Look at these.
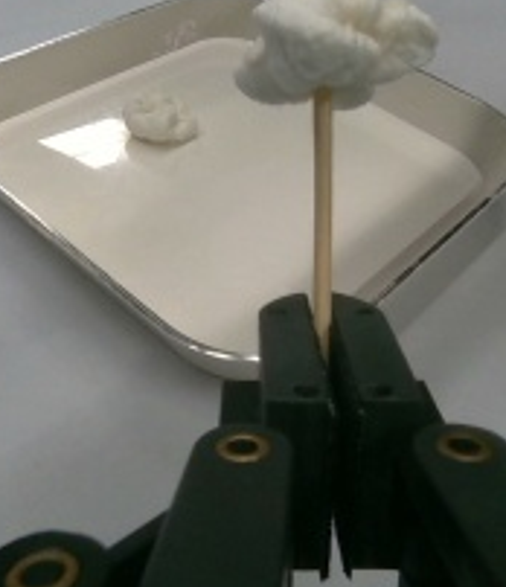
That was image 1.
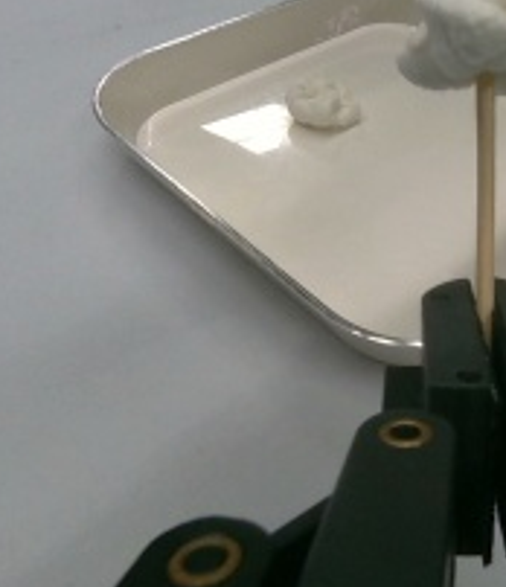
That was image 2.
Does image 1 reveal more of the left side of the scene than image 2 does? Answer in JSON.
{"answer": "no"}
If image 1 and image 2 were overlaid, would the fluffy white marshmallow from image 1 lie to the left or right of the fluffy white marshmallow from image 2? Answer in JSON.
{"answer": "left"}
